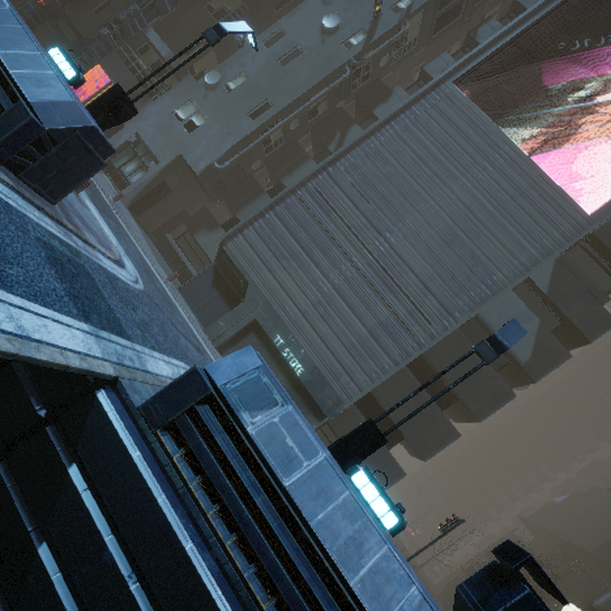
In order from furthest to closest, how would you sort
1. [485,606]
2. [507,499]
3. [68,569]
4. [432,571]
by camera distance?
[507,499]
[432,571]
[485,606]
[68,569]

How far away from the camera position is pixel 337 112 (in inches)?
938

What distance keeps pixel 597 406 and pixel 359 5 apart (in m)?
79.3

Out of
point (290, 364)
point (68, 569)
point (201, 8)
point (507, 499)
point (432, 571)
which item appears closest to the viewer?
point (68, 569)

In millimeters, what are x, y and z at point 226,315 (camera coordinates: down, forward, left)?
(497, 17957, 3465)

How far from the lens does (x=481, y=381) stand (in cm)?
1922

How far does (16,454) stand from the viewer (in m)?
5.87

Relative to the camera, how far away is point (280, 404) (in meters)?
6.74

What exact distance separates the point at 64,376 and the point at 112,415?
1031 mm

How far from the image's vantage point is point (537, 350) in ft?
63.8

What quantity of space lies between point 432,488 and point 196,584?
257 feet

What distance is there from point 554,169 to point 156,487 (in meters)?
43.4

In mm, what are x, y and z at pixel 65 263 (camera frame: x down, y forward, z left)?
(-804, 7983, 4700)

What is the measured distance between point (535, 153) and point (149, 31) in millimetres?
32631

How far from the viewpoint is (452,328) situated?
1687cm

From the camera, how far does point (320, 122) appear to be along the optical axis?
936 inches

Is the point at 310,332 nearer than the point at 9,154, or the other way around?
the point at 9,154

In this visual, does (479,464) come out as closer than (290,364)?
No

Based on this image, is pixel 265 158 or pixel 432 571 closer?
pixel 265 158

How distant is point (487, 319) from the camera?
20.0m

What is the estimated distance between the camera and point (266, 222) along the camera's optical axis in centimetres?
1903

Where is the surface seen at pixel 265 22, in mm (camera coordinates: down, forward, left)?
(-16937, 27279, 2554)

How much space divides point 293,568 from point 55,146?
30.7 ft
